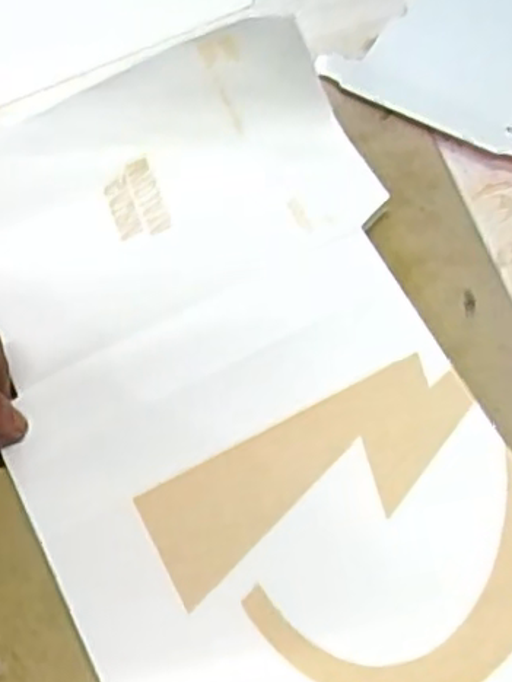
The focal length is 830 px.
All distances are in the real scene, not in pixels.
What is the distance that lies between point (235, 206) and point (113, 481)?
0.132m

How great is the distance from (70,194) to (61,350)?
0.077m

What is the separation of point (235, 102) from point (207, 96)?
0.043ft

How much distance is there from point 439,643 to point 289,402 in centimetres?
10.5

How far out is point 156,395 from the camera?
0.335 meters

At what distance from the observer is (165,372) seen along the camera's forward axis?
0.337 metres

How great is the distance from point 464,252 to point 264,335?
102 mm

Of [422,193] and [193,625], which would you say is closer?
[193,625]

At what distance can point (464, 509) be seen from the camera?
32.1cm

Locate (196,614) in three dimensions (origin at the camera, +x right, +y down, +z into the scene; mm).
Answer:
(-22, 100, 304)

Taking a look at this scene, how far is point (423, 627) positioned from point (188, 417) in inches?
4.63

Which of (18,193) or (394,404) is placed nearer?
(394,404)

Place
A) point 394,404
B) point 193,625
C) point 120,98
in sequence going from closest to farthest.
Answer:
1. point 193,625
2. point 394,404
3. point 120,98

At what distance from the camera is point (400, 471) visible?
1.075 feet

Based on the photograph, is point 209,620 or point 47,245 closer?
point 209,620

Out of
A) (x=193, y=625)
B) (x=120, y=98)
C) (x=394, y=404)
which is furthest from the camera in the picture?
(x=120, y=98)

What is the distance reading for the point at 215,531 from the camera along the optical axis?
1.037 ft

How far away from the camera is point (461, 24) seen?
0.433m

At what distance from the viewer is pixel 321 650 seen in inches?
11.79

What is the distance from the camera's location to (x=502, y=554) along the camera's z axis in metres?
0.313

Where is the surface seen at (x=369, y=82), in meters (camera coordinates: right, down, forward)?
(0.056, -0.129, 0.418)

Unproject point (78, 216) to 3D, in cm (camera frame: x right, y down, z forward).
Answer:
(-8.0, -5.6, 37.2)

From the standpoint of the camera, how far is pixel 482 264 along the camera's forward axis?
0.374 m
